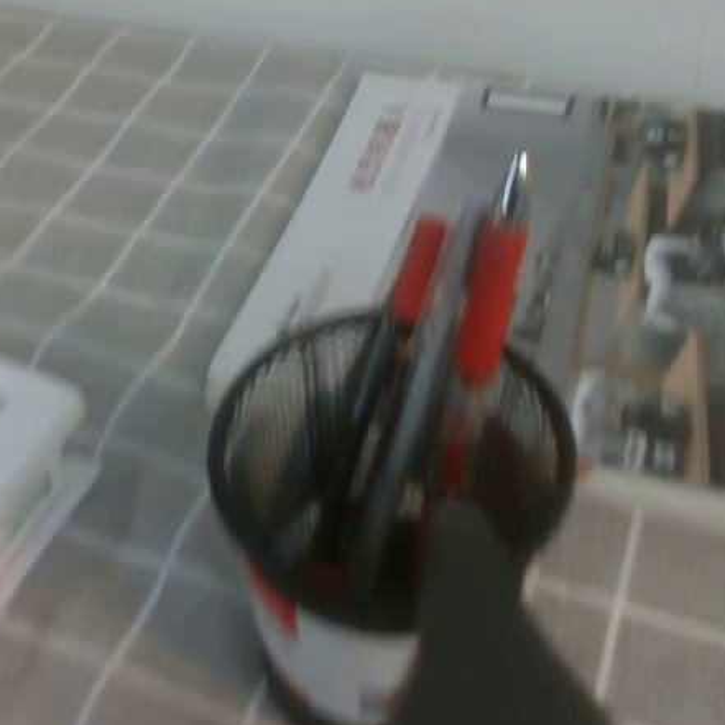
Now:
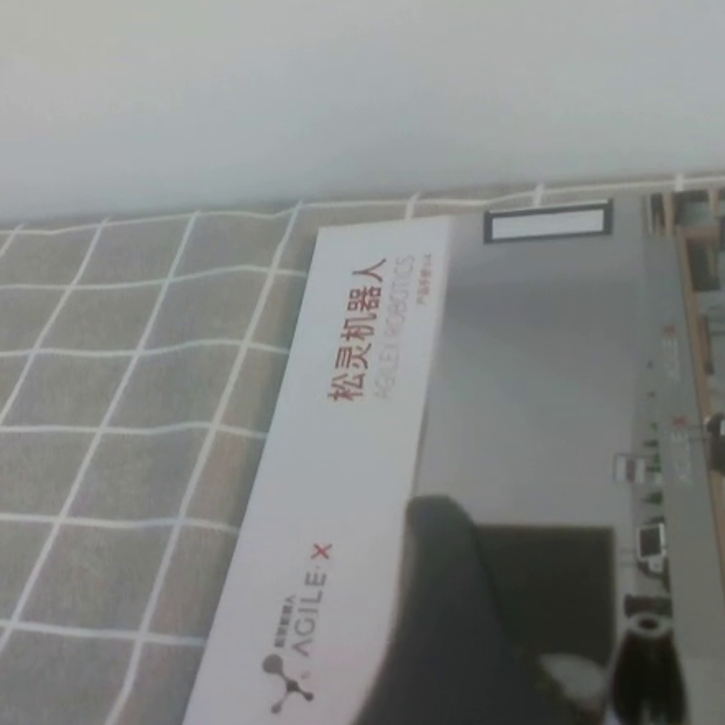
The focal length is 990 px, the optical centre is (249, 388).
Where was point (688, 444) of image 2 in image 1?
[579, 252]
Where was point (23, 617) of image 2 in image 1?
[108, 284]
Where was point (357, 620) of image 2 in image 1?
hidden
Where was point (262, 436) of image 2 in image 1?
[294, 205]
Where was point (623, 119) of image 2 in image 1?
[599, 40]
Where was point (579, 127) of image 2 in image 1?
[567, 40]
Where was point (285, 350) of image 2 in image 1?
[321, 153]
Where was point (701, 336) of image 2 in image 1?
[608, 192]
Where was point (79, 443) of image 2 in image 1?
[158, 187]
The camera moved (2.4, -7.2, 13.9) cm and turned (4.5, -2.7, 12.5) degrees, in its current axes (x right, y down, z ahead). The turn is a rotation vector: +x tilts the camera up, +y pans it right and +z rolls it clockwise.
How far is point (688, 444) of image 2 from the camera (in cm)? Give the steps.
In image 1: (579, 252)
Lens distortion: small
Without the rotation = (579, 252) rotated by (-4.5, 2.7, -12.5) degrees = (598, 255)
Disparity in y = 255 - 444 = -189 px
Pixels from centre = 255 - 388 = -133 px
Depth = (focal length × move down - pixels from centre × move ahead) / disparity = (990 × (-7.2) - (-133) × 13.9) / (-189) = (-7128 - (-1848.7)) / (-189) = -5279.3 / (-189) = 27.9 cm
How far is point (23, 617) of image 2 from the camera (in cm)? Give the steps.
In image 1: (108, 284)
Lens distortion: small
Without the rotation = (108, 284) rotated by (-4.5, 2.7, -12.5) degrees = (145, 389)
Disparity in y = 389 - 617 = -228 px
Pixels from centre = 389 - 388 = 1 px
Depth = (focal length × move down - pixels from centre × move ahead) / disparity = (990 × (-7.2) - 1 × 13.9) / (-228) = (-7128 - 13.9) / (-228) = -7141.9 / (-228) = 31.3 cm
